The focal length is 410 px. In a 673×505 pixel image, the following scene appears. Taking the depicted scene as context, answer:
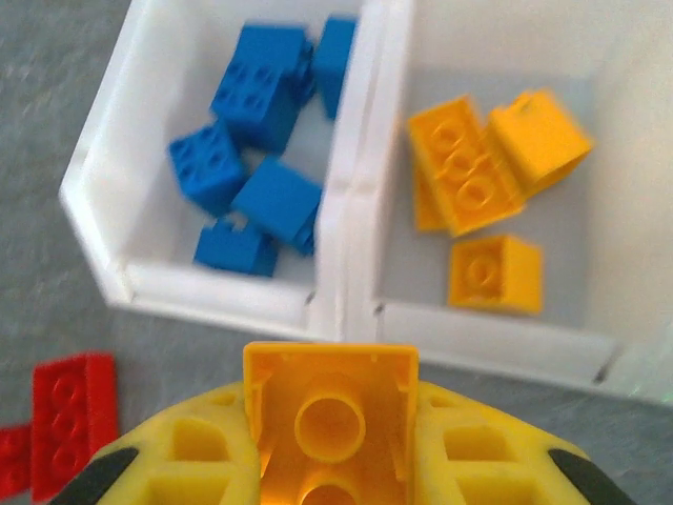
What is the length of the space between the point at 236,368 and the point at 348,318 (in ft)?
0.279

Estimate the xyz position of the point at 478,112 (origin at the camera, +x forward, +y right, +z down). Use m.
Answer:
(0.234, 0.079, -0.078)

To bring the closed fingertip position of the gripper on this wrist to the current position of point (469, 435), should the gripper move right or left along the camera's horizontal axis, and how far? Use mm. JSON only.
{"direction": "right", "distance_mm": 21}

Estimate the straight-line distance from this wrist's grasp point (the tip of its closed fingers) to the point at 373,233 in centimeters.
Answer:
6.7

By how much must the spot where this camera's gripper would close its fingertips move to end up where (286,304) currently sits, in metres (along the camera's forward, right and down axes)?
(0.085, -0.024, -0.011)

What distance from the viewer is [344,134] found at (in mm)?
156

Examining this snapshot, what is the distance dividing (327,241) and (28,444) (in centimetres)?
18.9

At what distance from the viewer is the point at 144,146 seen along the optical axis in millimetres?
196

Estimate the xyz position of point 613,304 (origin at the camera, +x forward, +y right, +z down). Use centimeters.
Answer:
(17.9, 12.0, 2.4)

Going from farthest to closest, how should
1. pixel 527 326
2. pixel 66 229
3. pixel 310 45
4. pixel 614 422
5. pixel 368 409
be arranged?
1. pixel 66 229
2. pixel 310 45
3. pixel 614 422
4. pixel 527 326
5. pixel 368 409

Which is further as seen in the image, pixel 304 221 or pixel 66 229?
pixel 66 229

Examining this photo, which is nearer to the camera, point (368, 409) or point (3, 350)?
point (368, 409)

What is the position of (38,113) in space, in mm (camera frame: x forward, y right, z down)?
(283, -211, -95)

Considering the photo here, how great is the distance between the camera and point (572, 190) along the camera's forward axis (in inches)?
8.47

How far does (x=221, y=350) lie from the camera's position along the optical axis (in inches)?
8.69

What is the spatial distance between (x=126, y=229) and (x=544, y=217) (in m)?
0.207

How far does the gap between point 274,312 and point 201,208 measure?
78mm

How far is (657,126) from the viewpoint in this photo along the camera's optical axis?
6.23 inches

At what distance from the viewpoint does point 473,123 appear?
0.194 metres

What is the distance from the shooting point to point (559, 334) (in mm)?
157

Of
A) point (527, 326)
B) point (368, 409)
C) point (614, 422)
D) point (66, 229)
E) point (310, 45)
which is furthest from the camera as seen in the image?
point (66, 229)

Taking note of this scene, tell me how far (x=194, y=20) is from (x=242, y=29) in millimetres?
27

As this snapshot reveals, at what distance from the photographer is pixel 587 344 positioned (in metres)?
0.155

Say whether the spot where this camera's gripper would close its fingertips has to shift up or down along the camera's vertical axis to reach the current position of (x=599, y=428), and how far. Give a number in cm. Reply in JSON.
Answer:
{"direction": "down", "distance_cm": 4.7}

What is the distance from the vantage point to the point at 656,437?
183 mm

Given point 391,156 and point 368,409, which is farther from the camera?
point 391,156
